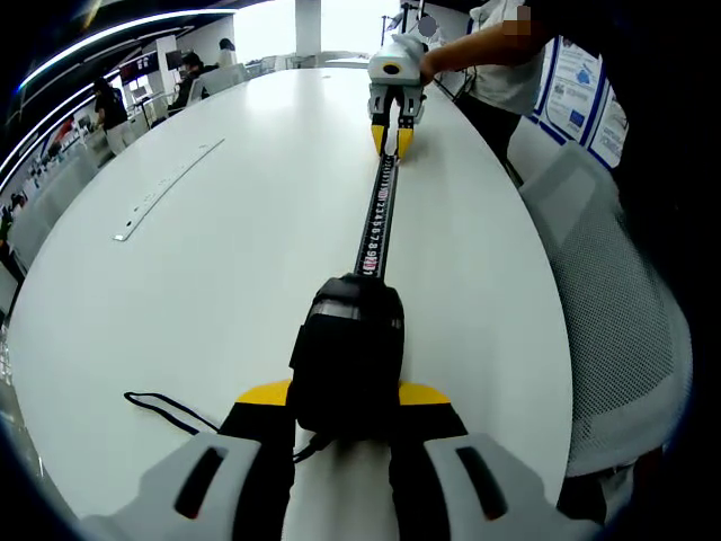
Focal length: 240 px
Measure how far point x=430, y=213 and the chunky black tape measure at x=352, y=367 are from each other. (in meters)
0.226

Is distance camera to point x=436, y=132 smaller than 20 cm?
No

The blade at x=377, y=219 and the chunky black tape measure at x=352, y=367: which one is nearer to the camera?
chunky black tape measure

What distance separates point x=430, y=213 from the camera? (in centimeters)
26.4

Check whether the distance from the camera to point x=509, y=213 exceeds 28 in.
No

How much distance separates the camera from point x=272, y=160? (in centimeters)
32.2

